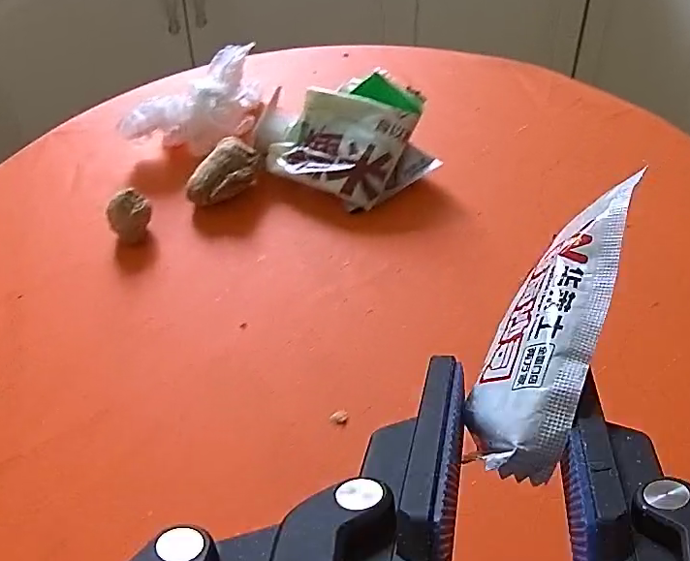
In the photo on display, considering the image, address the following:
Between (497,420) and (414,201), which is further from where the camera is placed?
(414,201)

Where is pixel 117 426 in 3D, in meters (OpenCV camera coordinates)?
(-0.097, 0.060, 0.239)

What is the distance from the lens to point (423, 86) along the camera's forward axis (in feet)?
1.34

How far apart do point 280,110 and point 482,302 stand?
16.6cm

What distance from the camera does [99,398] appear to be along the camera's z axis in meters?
0.25

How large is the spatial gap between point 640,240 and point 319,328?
167mm

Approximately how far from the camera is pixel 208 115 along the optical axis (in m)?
0.35

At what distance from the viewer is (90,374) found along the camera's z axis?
258 millimetres

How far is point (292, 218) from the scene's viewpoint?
0.32 meters

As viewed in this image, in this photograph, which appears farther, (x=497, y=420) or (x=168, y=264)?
(x=168, y=264)

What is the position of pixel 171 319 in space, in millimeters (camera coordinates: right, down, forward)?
(-81, 18, 278)

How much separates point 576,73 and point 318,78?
1.09 m

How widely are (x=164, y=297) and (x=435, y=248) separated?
5.26 inches

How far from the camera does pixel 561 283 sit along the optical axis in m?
0.11

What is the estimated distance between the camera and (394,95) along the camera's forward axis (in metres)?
0.33

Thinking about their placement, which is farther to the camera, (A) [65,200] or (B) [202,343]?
(A) [65,200]

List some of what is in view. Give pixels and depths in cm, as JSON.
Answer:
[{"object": "white packet", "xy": [559, 325], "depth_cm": 10.6}]

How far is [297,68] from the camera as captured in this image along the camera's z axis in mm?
437
